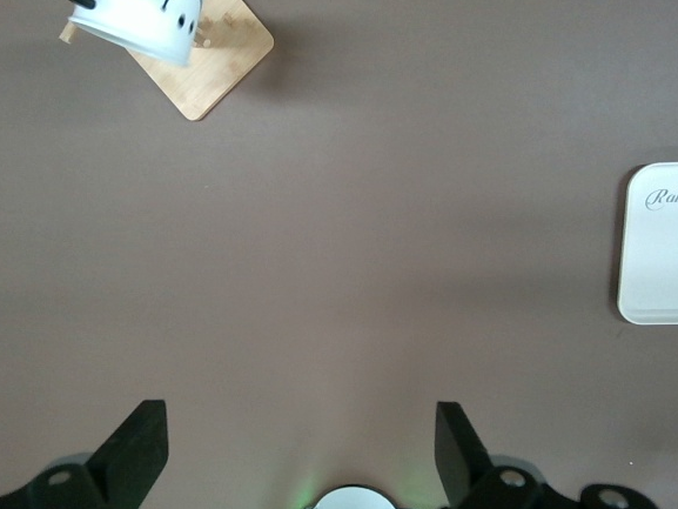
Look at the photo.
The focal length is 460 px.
**Question:** Which sits further from the lens, point (622, 216) or point (173, 377)?
**Answer:** Point (173, 377).

**Question:** What depth would a depth sensor at the camera report for point (566, 392)? Use centimetres.
**Answer:** 67.4 cm.

**Question:** From where this photo was taken, how far away is point (502, 261)? Use centimetres.
**Answer:** 64.1 cm.

